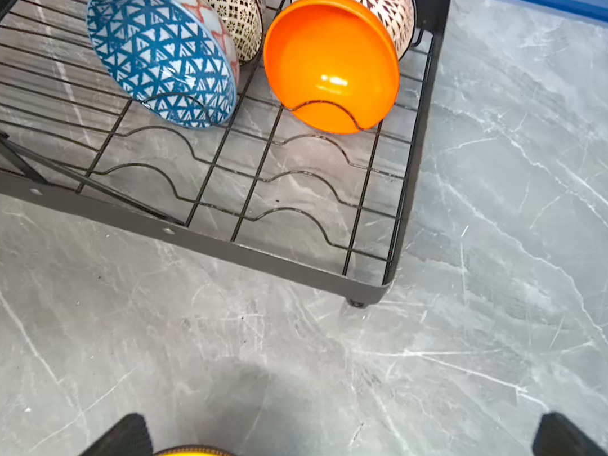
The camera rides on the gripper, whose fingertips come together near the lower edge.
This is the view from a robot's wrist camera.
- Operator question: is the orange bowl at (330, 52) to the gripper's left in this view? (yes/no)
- yes
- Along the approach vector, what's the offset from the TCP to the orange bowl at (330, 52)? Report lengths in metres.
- 0.294 metres in the pointing direction.
